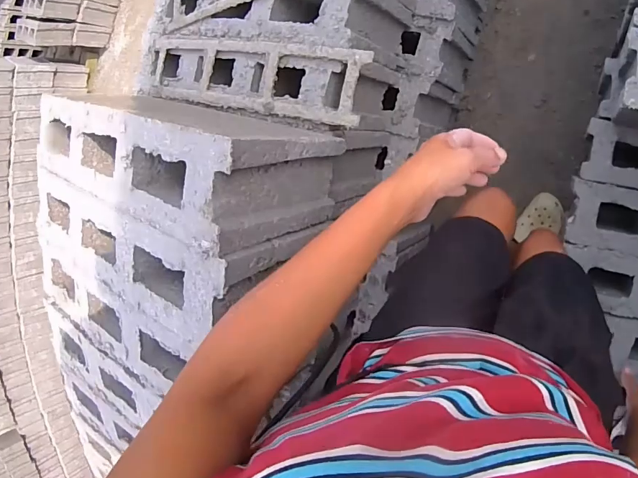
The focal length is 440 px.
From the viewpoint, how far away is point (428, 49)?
632mm

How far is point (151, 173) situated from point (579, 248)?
0.593 metres

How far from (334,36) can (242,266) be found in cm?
29.1

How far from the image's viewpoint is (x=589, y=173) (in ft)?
1.859

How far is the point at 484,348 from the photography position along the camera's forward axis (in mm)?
353

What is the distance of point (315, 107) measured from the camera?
50.5 centimetres

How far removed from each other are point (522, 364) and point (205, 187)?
0.298 meters

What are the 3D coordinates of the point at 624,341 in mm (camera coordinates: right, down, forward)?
(479, 174, 574)

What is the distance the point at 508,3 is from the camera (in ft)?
3.073

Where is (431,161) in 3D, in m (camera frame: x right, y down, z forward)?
(0.088, -0.062, 0.341)

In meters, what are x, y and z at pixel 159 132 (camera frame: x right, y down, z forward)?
(-0.147, -0.091, 0.370)

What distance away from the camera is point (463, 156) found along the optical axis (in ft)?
1.142

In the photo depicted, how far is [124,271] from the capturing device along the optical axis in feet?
1.434

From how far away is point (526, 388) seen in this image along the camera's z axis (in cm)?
24.6

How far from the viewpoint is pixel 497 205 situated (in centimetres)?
59.3
